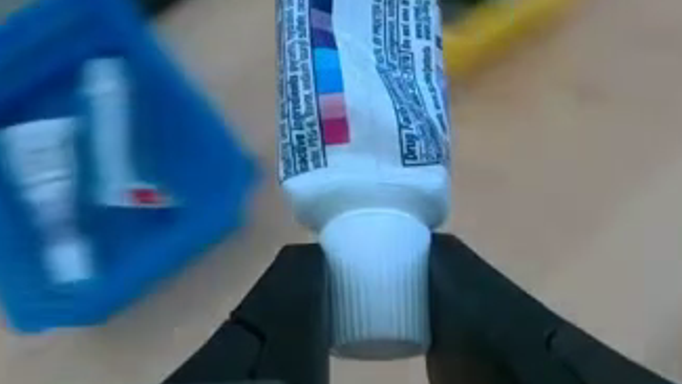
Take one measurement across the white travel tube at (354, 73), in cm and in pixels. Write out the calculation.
Actual size ≈ 2.8 cm
Endpoints: (278, 75), (444, 72)
Size in the image = √((444 - 278)² + (75 - 72)²) = 166 px
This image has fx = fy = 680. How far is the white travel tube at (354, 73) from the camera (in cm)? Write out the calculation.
Distance from the camera = focal length × actual size / size in the image = 680 × 2.8 / 166 = 11.5 cm
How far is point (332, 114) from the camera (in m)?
0.11
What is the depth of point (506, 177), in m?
0.33
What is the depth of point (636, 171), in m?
0.33
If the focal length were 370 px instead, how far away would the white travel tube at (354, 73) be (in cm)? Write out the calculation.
Distance from the camera = focal length × actual size / size in the image = 370 × 2.8 / 166 = 6.2 cm
